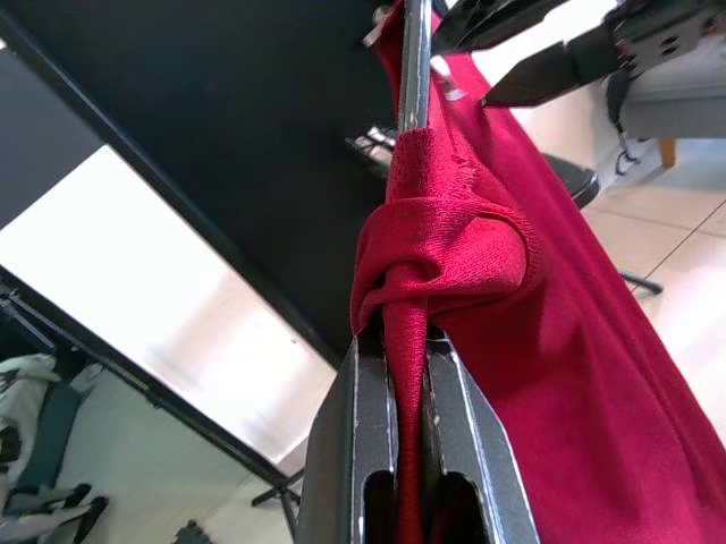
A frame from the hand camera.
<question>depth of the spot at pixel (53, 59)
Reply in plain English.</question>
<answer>The spot at pixel (53, 59) sits about 90.1 cm away.</answer>
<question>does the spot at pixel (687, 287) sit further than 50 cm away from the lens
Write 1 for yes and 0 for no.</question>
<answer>1</answer>
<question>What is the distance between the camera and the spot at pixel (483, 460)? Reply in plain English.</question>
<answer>Somewhere near 6.6 cm.</answer>
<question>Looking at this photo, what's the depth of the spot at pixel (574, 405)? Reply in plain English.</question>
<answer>The depth is 12.6 cm.</answer>
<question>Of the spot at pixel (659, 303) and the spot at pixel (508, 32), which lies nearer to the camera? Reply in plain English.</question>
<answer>The spot at pixel (508, 32) is closer.</answer>
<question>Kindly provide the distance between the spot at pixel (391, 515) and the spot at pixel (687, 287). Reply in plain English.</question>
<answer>The distance is about 120.1 cm.</answer>
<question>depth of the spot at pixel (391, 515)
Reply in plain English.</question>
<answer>Maybe 6.6 cm.</answer>
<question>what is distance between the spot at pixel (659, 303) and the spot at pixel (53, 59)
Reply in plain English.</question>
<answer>approx 137.4 cm</answer>
